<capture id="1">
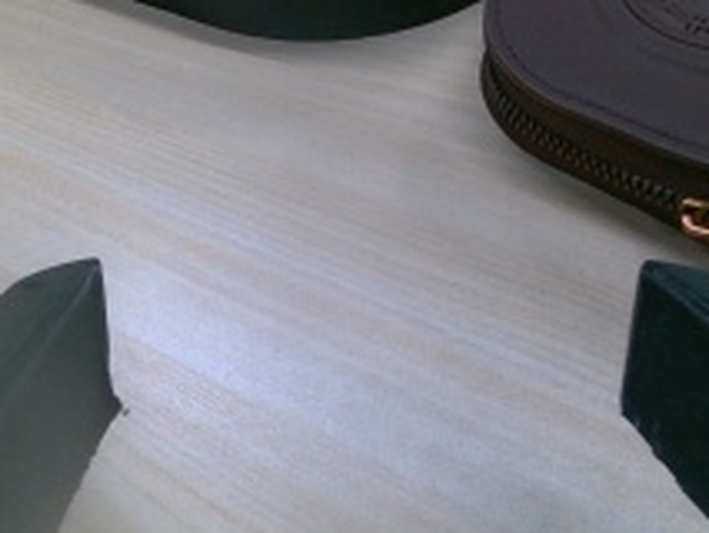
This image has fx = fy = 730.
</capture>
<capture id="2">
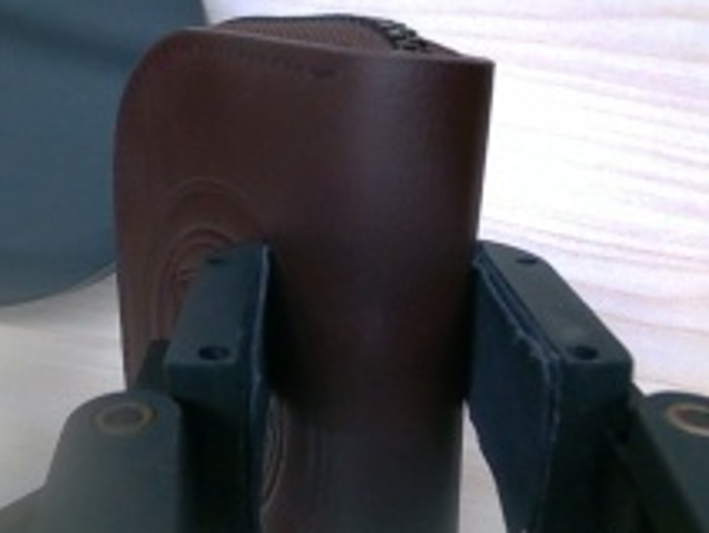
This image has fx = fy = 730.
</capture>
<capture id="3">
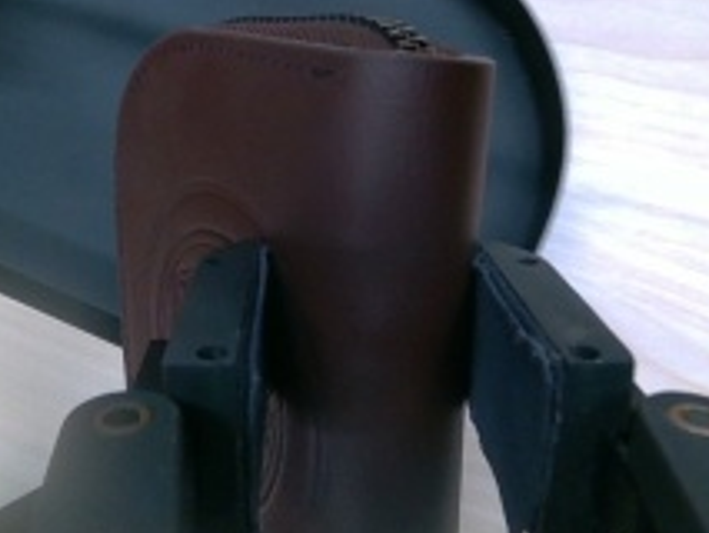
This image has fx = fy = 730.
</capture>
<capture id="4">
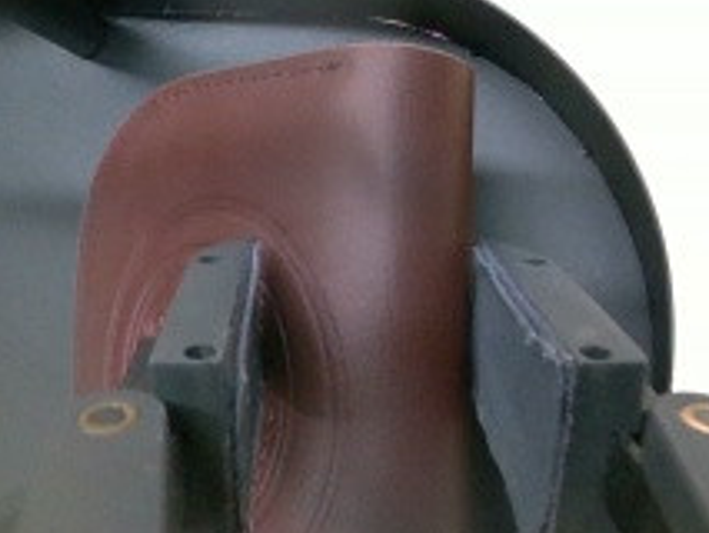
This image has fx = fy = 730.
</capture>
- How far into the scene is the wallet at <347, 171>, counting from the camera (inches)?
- about 3.9 inches
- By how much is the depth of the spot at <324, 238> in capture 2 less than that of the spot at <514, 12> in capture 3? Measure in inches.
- 4.8 inches
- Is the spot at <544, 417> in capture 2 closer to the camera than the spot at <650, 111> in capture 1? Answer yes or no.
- yes
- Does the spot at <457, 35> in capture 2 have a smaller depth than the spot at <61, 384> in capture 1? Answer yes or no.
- no
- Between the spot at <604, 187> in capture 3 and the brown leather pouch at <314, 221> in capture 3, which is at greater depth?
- the spot at <604, 187> in capture 3
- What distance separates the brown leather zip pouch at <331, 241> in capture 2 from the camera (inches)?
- about 3.8 inches
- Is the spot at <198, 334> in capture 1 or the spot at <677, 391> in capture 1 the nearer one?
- the spot at <677, 391> in capture 1
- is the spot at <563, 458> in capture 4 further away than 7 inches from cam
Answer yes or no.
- no
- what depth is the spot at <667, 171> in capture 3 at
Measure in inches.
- about 9.3 inches
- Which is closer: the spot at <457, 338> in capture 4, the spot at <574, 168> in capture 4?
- the spot at <457, 338> in capture 4
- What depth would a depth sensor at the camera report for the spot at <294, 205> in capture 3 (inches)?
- about 4.0 inches
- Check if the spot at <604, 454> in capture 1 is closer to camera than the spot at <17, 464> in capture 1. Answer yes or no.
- no
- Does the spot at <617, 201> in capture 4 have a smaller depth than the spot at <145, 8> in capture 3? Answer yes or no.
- yes
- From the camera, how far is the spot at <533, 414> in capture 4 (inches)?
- about 3.3 inches
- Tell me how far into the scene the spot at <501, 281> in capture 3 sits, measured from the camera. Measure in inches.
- about 3.9 inches
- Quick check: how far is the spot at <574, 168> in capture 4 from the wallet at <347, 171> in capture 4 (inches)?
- about 2.5 inches
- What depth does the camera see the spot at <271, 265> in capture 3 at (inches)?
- about 4.3 inches
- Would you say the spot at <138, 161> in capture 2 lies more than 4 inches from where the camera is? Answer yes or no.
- yes
